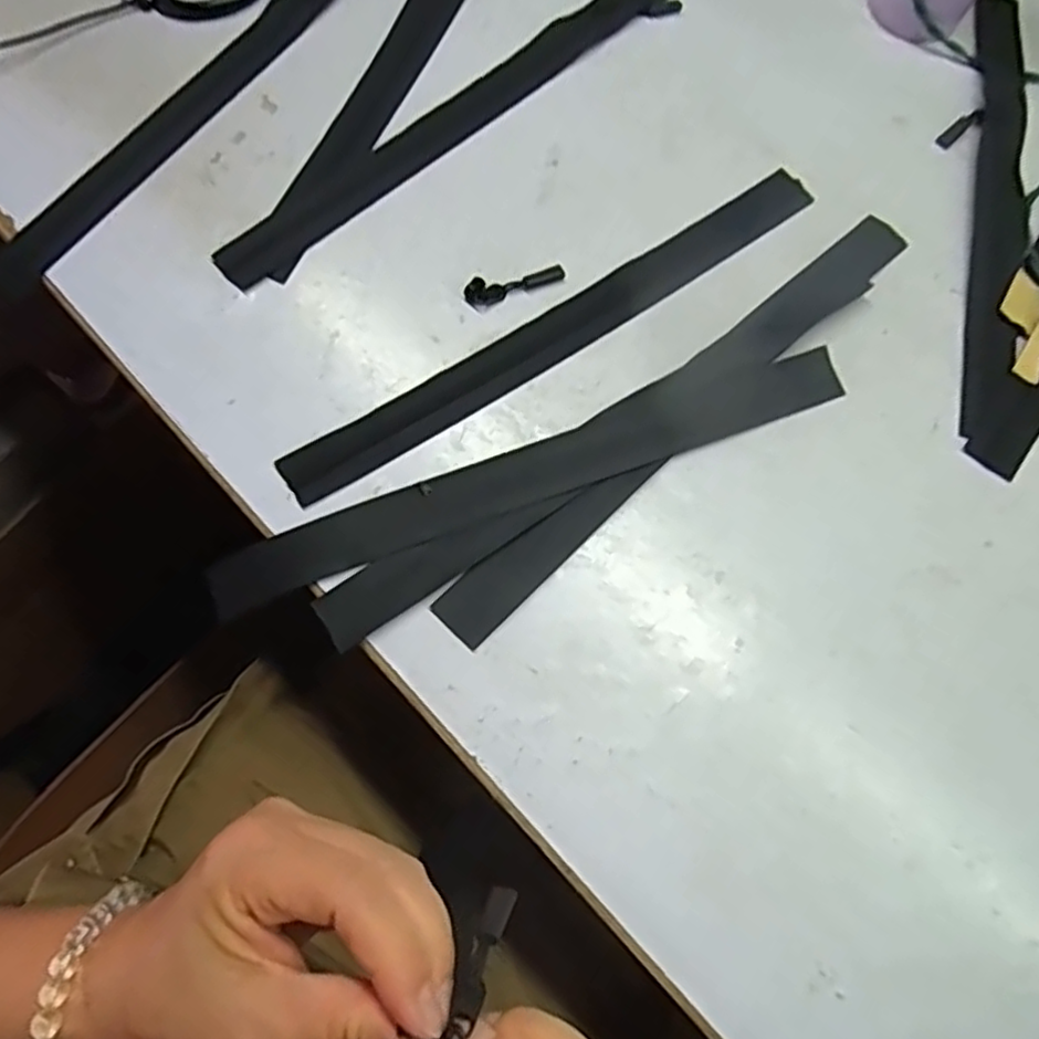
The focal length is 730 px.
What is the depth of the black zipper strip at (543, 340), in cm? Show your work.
Opposite edges: (289, 486), (805, 187)
Actual span ≈ 33.9 cm
Span in pixels = √((805 − 289)² + (486 − 187)²) = 596 px
Distance from the camera = focal length × actual span ÷ span in pixels = 730 × 33.9 ÷ 596 = 41.5 cm
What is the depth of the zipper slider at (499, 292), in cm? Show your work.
Opposite edges: (463, 296), (564, 279)
Actual span ≈ 5.8 cm
Span in pixels = √((564 − 463)² + (296 − 279)²) = 102 px
Distance from the camera = focal length × actual span ÷ span in pixels = 730 × 5.8 ÷ 102 = 41.5 cm
